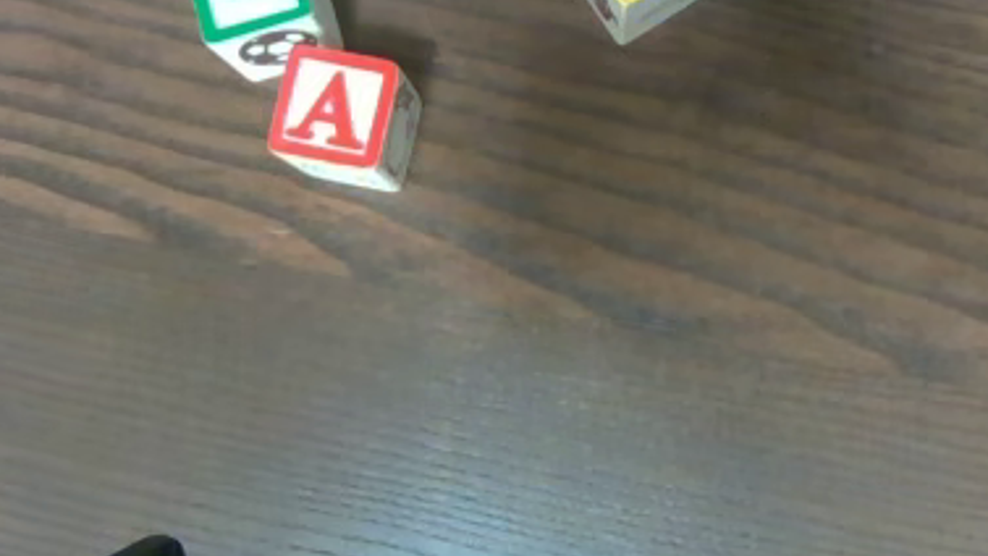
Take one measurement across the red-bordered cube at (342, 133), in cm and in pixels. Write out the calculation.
True span: about 3.3 cm
Edges: (333, 178), (360, 55)
Span in pixels = sqrt((360 - 333)^2 + (178 - 55)^2) = 126 px
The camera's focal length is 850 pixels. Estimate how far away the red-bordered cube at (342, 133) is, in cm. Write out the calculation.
Distance = focal length * true span / span in pixels = 850 * 3.3 / 126 = 22.3 cm
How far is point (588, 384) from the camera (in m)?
0.247
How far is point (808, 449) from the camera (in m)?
0.246
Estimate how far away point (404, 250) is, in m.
0.250
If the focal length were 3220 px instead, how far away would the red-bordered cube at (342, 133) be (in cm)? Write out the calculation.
Distance = focal length * true span / span in pixels = 3220 * 3.3 / 126 = 84.3 cm
